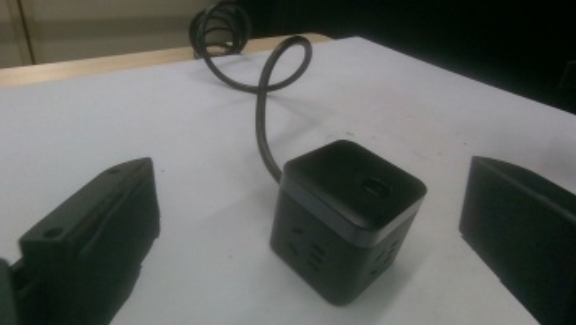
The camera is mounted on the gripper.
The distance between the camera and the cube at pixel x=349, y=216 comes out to 6 inches.
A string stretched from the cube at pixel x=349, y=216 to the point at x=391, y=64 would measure 18 inches.
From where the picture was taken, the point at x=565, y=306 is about 3 inches away.
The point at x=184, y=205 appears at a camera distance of 9 inches.
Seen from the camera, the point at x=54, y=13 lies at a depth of 48 inches.
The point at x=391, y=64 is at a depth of 22 inches.
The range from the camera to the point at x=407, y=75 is 20 inches.
